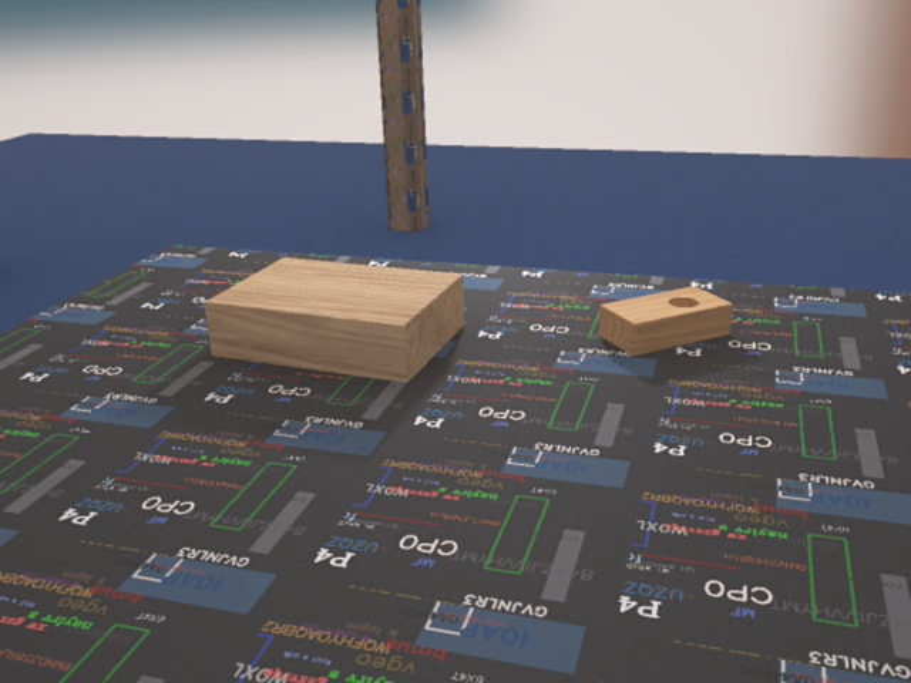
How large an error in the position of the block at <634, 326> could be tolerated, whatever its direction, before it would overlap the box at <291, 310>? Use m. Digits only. 0.116
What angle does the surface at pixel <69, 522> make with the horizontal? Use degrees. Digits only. 0
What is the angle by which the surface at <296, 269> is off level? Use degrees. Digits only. 0
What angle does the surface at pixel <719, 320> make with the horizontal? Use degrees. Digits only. 90
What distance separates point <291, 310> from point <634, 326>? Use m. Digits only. 0.268
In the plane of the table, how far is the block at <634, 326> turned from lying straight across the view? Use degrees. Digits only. 24
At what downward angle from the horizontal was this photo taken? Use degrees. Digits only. 23
